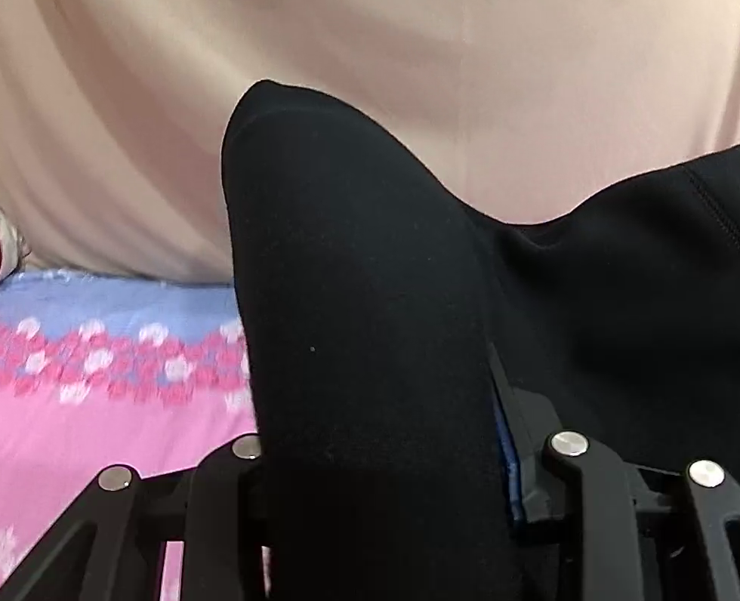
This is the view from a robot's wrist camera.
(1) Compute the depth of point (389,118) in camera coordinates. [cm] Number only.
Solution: 39.9
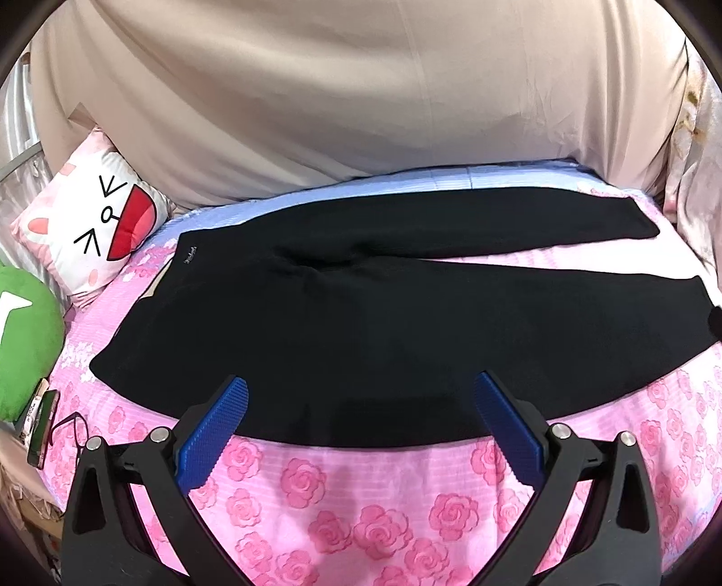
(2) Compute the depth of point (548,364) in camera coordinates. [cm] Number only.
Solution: 19.2
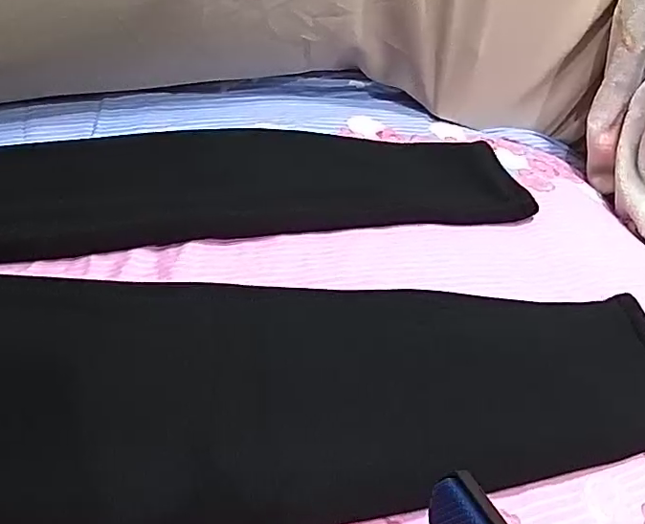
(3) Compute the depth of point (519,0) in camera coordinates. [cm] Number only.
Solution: 51.0
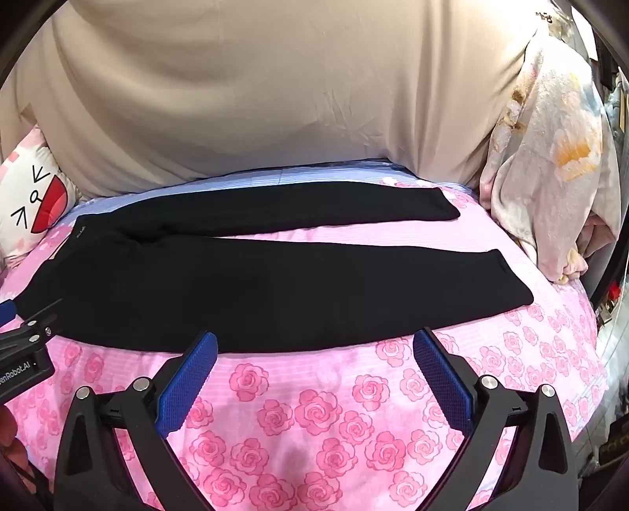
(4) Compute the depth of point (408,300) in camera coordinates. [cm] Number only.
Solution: 25.5
